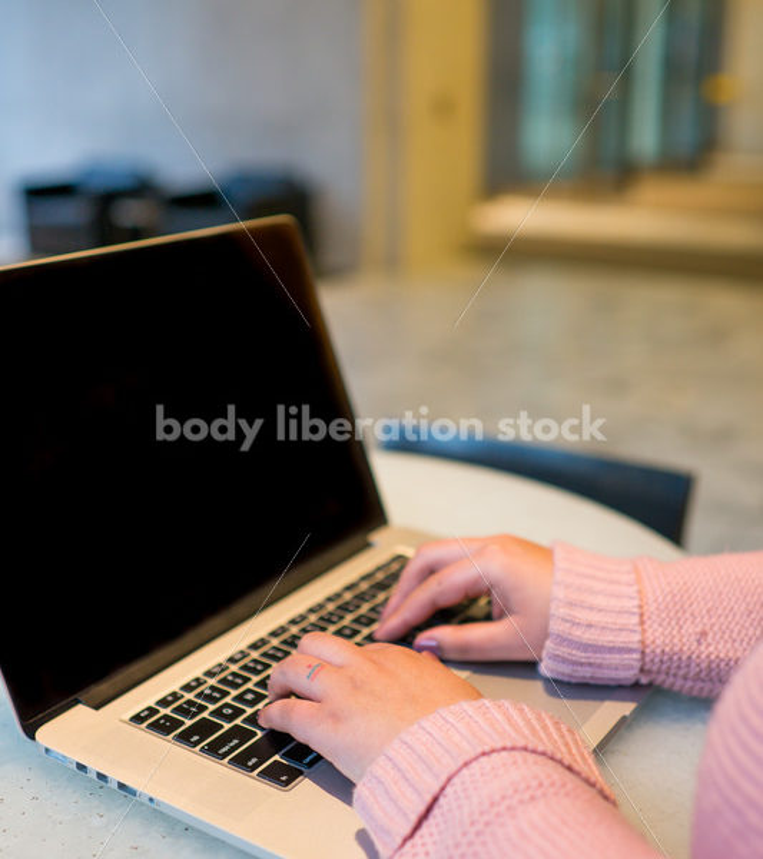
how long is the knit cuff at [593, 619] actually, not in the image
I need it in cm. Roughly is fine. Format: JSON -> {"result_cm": 9}
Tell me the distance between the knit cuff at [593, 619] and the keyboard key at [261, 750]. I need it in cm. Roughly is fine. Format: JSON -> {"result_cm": 25}
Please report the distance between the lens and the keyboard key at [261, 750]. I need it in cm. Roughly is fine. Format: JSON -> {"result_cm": 95}
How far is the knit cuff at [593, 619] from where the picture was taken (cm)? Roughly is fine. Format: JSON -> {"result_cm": 107}
